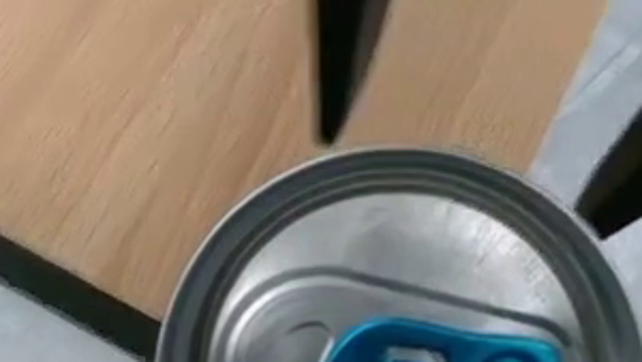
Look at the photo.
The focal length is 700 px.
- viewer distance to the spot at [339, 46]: 14.6 centimeters
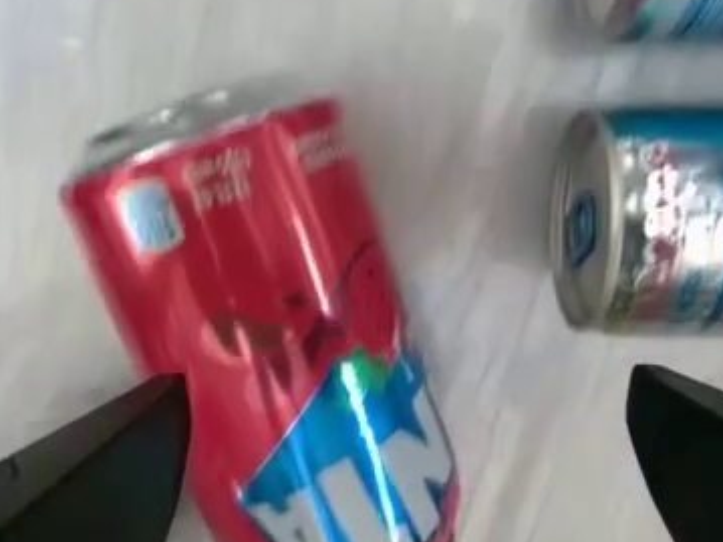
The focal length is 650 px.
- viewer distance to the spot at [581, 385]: 19.7 centimeters
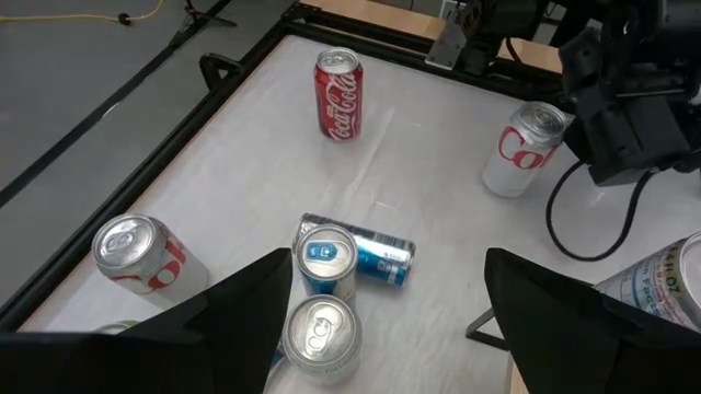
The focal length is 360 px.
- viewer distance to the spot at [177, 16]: 219.8 centimeters
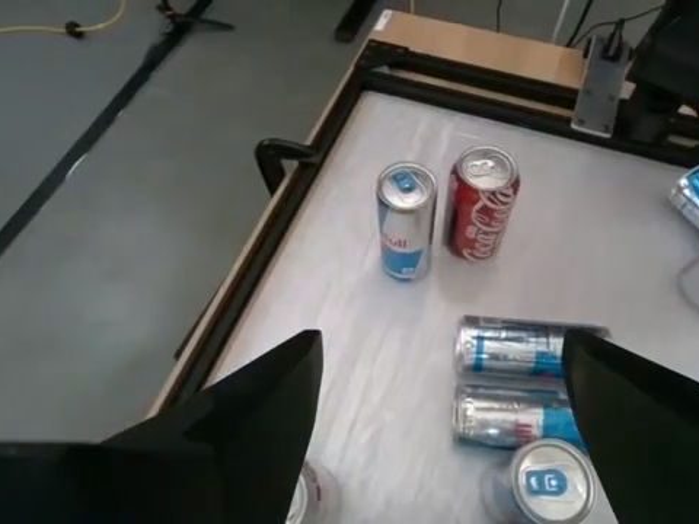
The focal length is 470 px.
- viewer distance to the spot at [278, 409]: 8.0 centimeters
